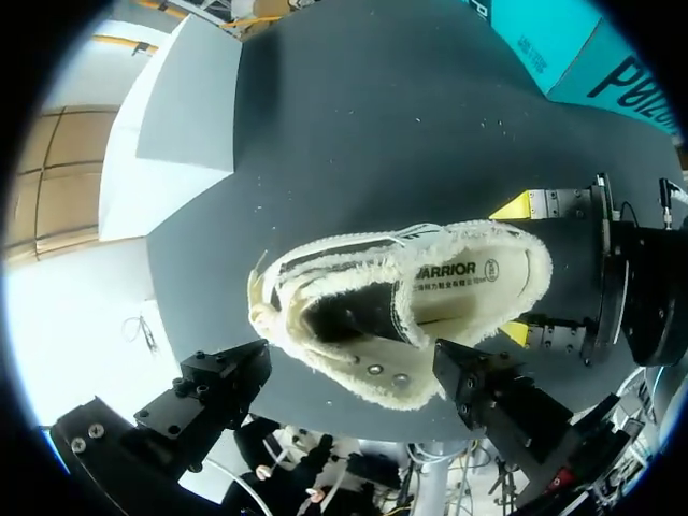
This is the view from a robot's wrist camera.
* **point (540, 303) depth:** 15.6 centimetres
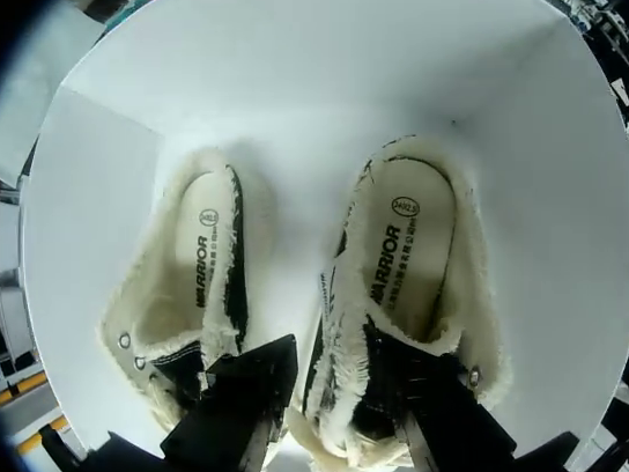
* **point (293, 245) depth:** 17.9 centimetres
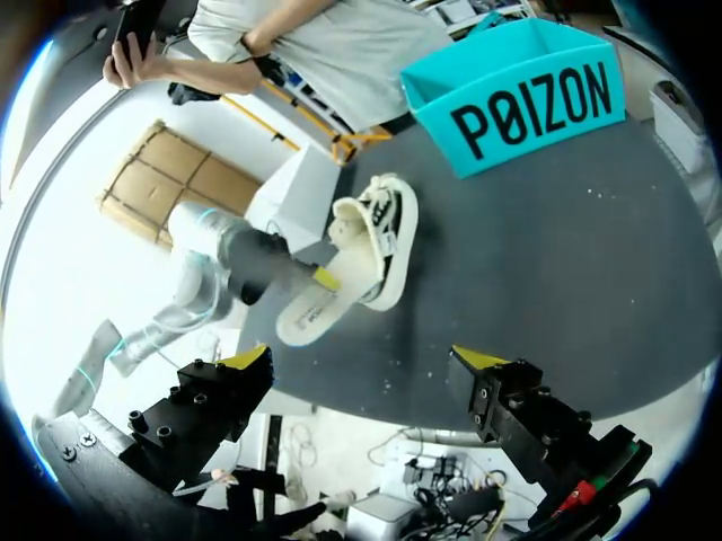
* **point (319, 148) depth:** 212.2 centimetres
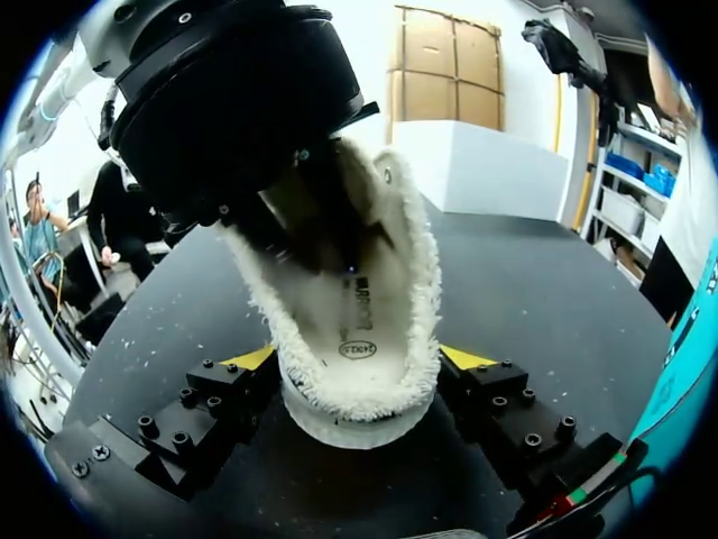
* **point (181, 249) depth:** 24.1 centimetres
